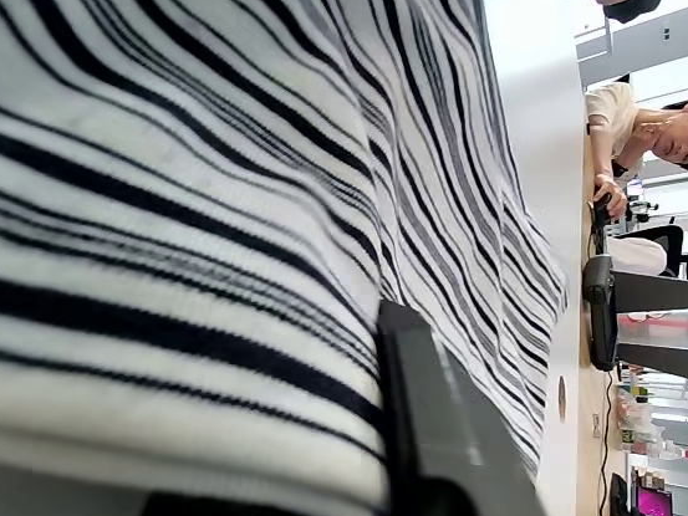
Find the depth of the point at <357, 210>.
10.4 cm

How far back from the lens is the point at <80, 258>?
6.4 cm

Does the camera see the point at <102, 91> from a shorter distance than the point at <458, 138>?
Yes

